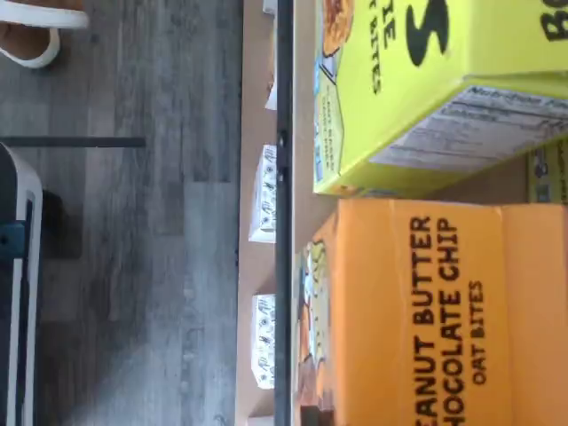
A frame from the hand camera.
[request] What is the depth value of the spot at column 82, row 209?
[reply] 95.2 centimetres
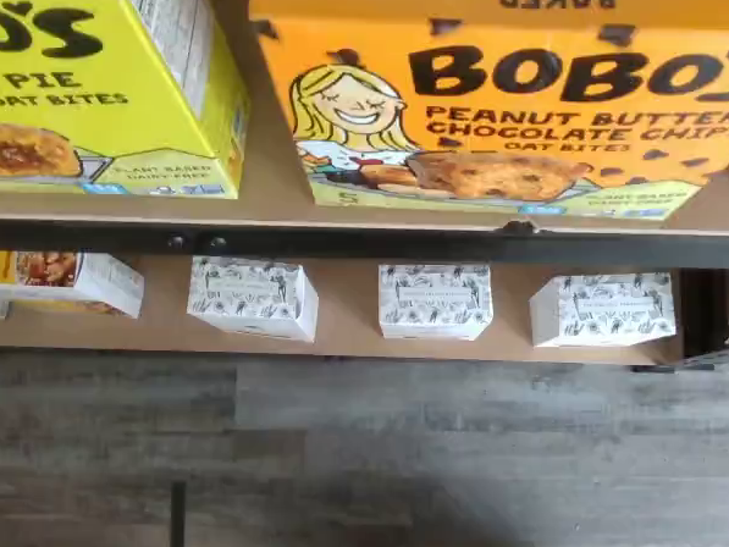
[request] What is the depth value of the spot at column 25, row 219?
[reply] 34.1 centimetres
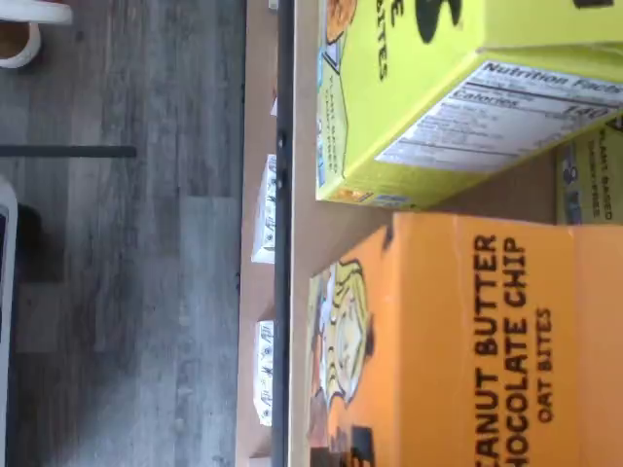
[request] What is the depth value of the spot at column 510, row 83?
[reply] 12.8 centimetres
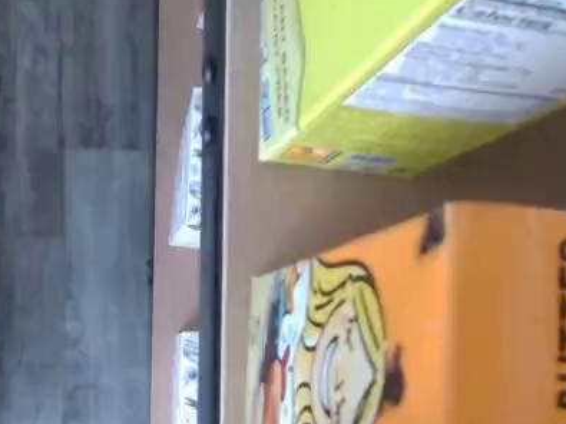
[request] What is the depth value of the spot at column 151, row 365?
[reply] 94.6 centimetres
